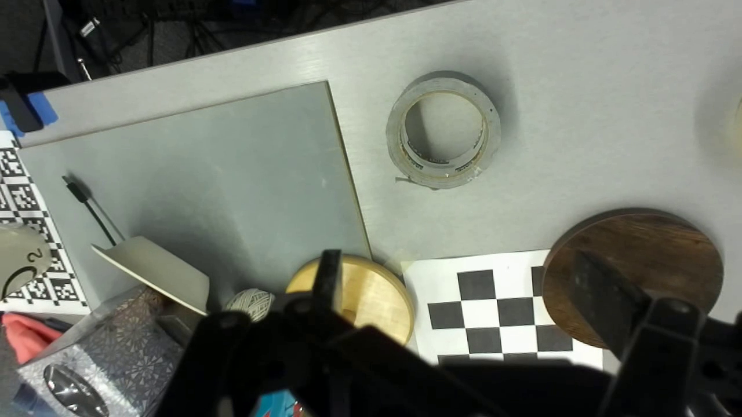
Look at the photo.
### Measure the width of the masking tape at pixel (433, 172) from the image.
0.099 meters.

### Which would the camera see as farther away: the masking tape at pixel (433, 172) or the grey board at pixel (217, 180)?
The grey board.

